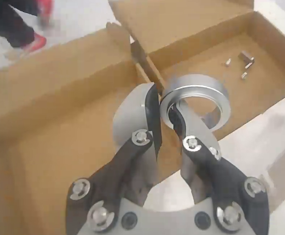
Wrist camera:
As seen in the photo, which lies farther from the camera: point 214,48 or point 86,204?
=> I think point 214,48.
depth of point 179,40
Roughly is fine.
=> The camera is 36 centimetres from point 179,40.
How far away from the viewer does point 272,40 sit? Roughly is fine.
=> Point 272,40 sits about 37 centimetres away.
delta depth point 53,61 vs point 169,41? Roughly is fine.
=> It's 11 centimetres deeper.
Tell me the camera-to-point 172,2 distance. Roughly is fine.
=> Maybe 44 centimetres.
